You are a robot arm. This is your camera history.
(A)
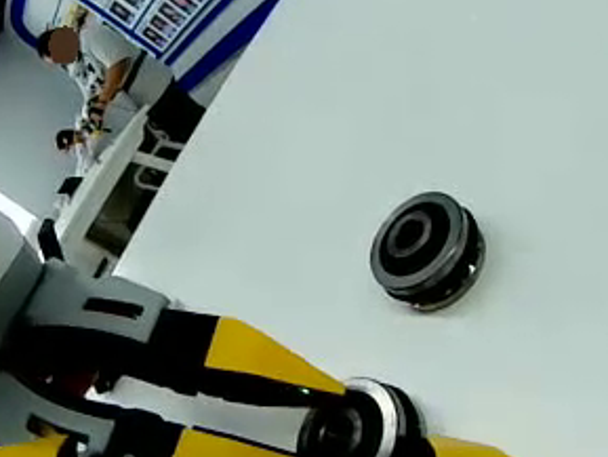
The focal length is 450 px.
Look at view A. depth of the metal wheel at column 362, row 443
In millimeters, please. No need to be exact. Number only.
120

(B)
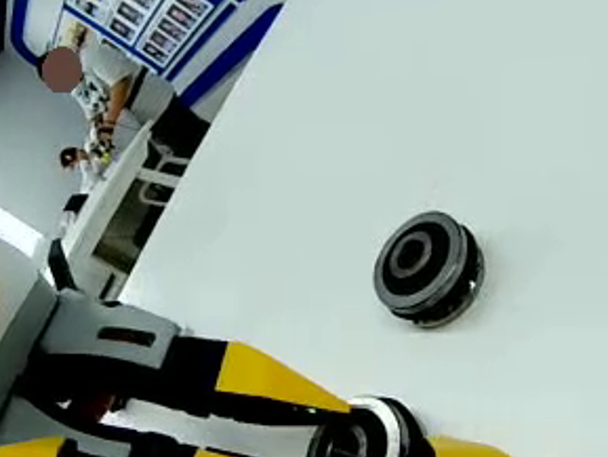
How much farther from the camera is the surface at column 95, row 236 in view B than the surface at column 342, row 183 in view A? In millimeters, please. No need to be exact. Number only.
1608

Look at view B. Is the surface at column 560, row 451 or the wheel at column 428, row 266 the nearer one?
surface at column 560, row 451

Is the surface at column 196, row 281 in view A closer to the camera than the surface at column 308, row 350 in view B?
No

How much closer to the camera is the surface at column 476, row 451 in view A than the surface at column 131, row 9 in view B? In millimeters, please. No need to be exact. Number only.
2653

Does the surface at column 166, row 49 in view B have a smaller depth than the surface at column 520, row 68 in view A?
No

